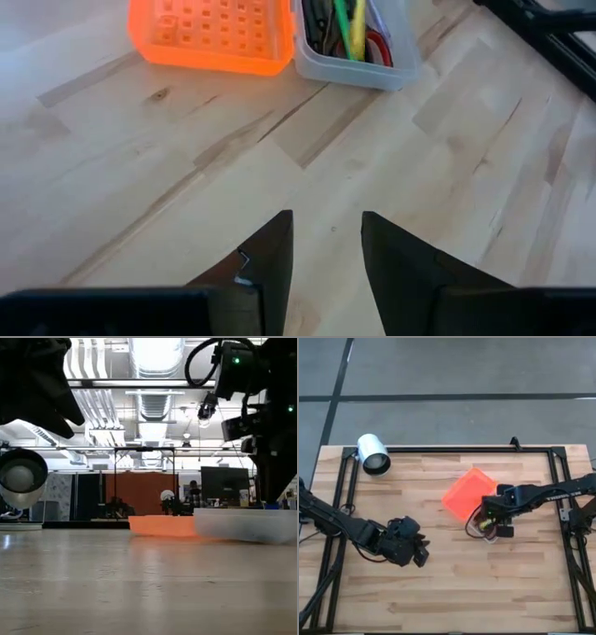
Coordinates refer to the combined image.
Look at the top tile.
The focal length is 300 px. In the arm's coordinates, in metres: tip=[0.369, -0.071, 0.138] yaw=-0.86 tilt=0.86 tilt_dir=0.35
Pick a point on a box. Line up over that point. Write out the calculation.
Box: at (346, 71)
Where the gripper would land: (249, 267)
Error right in the image: about 0.072 m
Error up in the image: about 0.176 m
Image right, in the arm's axes = (cos(yaw), sin(yaw)) = (cos(-0.86), sin(-0.86)) = (0.652, -0.758)
Image up, in the arm's axes = (-sin(yaw), cos(yaw)) = (0.758, 0.652)
Move = error right * image right + error up * image up = 0.072 * (0.652, -0.758) + 0.176 * (0.758, 0.652) = (0.180, 0.060) m
Target = tip + move = (0.369, -0.071) + (0.180, 0.060) = (0.549, -0.011) m
Distance to move = sqrt(0.180^2 + 0.060^2) = 0.190 m
Lined up before moving (within 0.02 m)? 0.190 >= 0.02, so no
